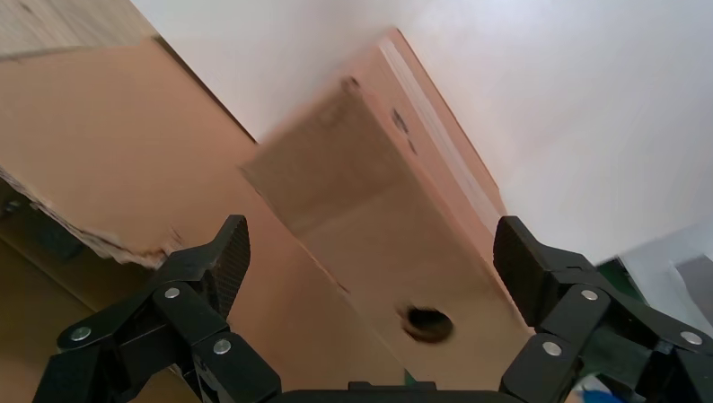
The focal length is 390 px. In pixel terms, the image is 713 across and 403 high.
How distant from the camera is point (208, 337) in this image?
0.086 metres

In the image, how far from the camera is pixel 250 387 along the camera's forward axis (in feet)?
0.240

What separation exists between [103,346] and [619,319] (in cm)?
12.9

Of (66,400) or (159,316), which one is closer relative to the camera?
(66,400)

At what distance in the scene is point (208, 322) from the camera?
9.1 cm

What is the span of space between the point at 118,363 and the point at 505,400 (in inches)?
3.41

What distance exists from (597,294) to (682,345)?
0.020 metres

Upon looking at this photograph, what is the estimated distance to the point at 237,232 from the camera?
14.6cm

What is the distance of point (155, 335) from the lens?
0.097 metres

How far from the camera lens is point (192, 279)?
0.111m

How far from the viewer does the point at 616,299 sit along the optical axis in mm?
105

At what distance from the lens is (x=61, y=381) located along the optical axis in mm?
75

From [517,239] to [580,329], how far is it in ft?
0.168

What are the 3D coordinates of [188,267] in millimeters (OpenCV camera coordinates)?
(-52, 20, 118)

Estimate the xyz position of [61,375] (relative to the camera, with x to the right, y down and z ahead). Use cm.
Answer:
(-6.0, 3.5, 7.7)
